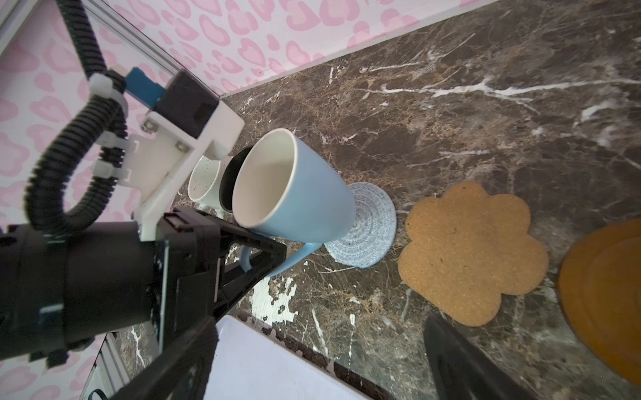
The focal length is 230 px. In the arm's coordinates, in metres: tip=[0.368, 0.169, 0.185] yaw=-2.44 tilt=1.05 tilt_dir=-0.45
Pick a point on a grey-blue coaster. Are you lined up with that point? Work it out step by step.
Grey-blue coaster: at (361, 247)
Going straight down, the gripper lands at: (416, 319)
Gap right in the picture ≈ -0.048 m
Gap up in the picture ≈ 0.073 m
Picture right, in the arm's axes = (cos(yaw), sin(yaw)) = (cos(-2.44), sin(-2.44)) = (-0.764, -0.645)
Picture up, in the arm's axes = (-sin(yaw), cos(yaw)) = (0.645, -0.764)
Move = gap right * picture right + gap up * picture up = -0.048 * (-0.764, -0.645) + 0.073 * (0.645, -0.764) = (0.084, -0.025) m
New position = tip + move = (0.368, 0.169) + (0.084, -0.025) = (0.452, 0.144) m
Distance to move = sqrt(0.084^2 + (-0.025)^2) = 0.088 m
Lined up (within 0.02 m)? 0.088 >= 0.02, so no
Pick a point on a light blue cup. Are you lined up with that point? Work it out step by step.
Light blue cup: at (292, 199)
Going straight down, the gripper lands at: (416, 319)
Gap right in the picture ≈ -0.037 m
Gap up in the picture ≈ 0.076 m
Picture right, in the arm's axes = (cos(yaw), sin(yaw)) = (cos(-2.44), sin(-2.44)) = (-0.764, -0.645)
Picture up, in the arm's axes = (-sin(yaw), cos(yaw)) = (0.645, -0.764)
Move = gap right * picture right + gap up * picture up = -0.037 * (-0.764, -0.645) + 0.076 * (0.645, -0.764) = (0.077, -0.034) m
New position = tip + move = (0.368, 0.169) + (0.077, -0.034) = (0.445, 0.135) m
Distance to move = sqrt(0.077^2 + (-0.034)^2) = 0.084 m
Lined up (within 0.02 m)? 0.084 >= 0.02, so no
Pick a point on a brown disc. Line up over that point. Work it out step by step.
Brown disc: at (582, 282)
Going straight down, the gripper lands at: (416, 319)
Gap right in the picture ≈ 0.124 m
Gap up in the picture ≈ 0.024 m
Picture right, in the arm's axes = (cos(yaw), sin(yaw)) = (cos(-2.44), sin(-2.44)) = (-0.764, -0.645)
Picture up, in the arm's axes = (-sin(yaw), cos(yaw)) = (0.645, -0.764)
Move = gap right * picture right + gap up * picture up = 0.124 * (-0.764, -0.645) + 0.024 * (0.645, -0.764) = (-0.079, -0.098) m
New position = tip + move = (0.368, 0.169) + (-0.079, -0.098) = (0.289, 0.071) m
Distance to move = sqrt((-0.079)^2 + (-0.098)^2) = 0.126 m
Lined up before the move (within 0.02 m)? 0.126 >= 0.02, so no
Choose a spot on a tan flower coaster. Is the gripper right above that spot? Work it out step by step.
Tan flower coaster: at (472, 256)
Going straight down, the gripper lands at: (416, 319)
Gap right in the picture ≈ 0.062 m
Gap up in the picture ≈ 0.050 m
Picture right, in the arm's axes = (cos(yaw), sin(yaw)) = (cos(-2.44), sin(-2.44)) = (-0.764, -0.645)
Picture up, in the arm's axes = (-sin(yaw), cos(yaw)) = (0.645, -0.764)
Move = gap right * picture right + gap up * picture up = 0.062 * (-0.764, -0.645) + 0.050 * (0.645, -0.764) = (-0.015, -0.078) m
New position = tip + move = (0.368, 0.169) + (-0.015, -0.078) = (0.353, 0.091) m
Distance to move = sqrt((-0.015)^2 + (-0.078)^2) = 0.079 m
Lined up (within 0.02 m)? 0.079 >= 0.02, so no
